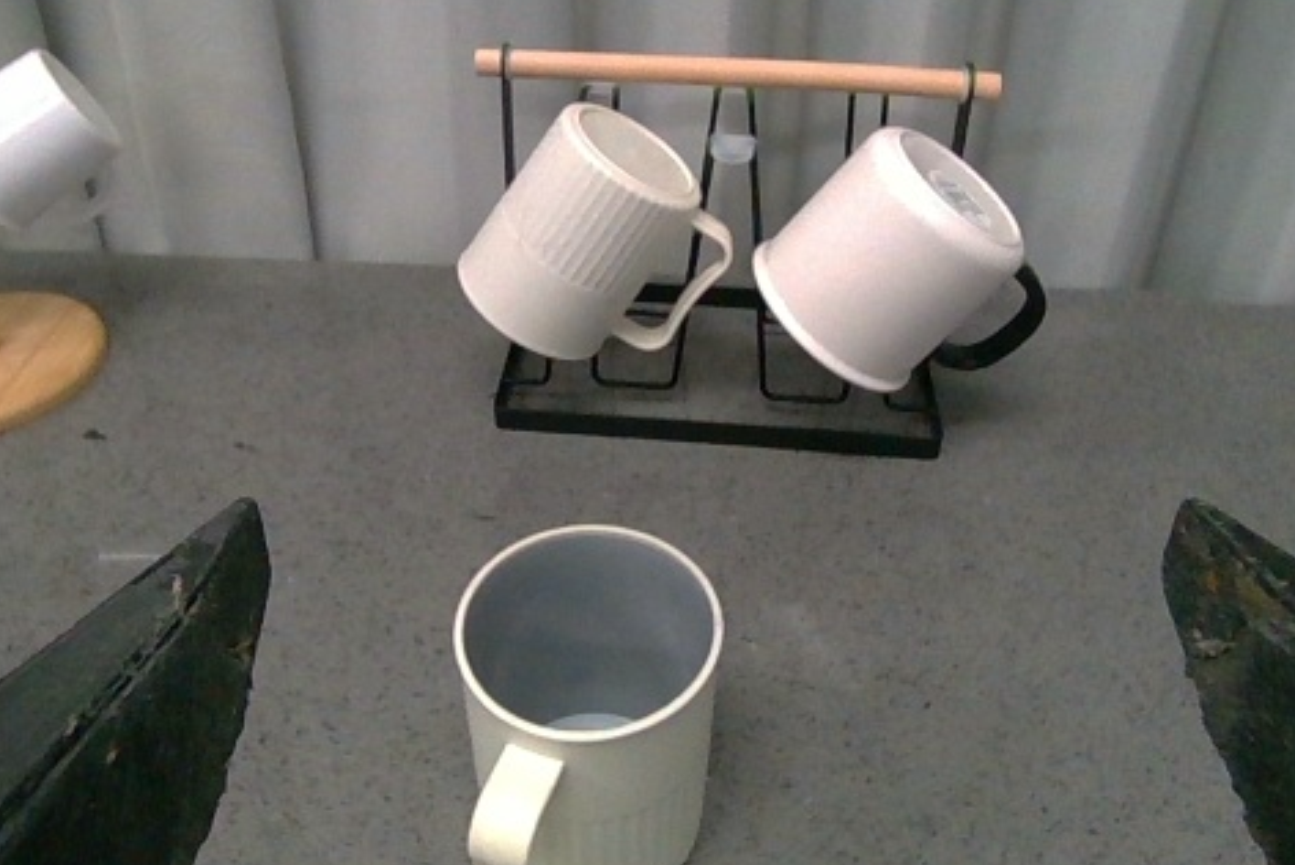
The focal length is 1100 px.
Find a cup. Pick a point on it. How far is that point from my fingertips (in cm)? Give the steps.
Where the fingertips would meet: at (691, 528), depth ~ 10.0 cm
Cup: at (588, 638), depth ~ 38.9 cm
Forward = object depth - fingertip depth = 38.9 - 10.0 = 28.9 cm
Right of the fingertips ~ -1.4 cm
Down from the fingertips ~ 10.4 cm
Total distance = sqrt(forward**2 + right**2 + down**2) = sqrt(28.9**2 + (-1.4)**2 + 10.4**2) = 30.7 cm
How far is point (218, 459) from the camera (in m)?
0.541
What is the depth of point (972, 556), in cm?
48.6
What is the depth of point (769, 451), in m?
0.547
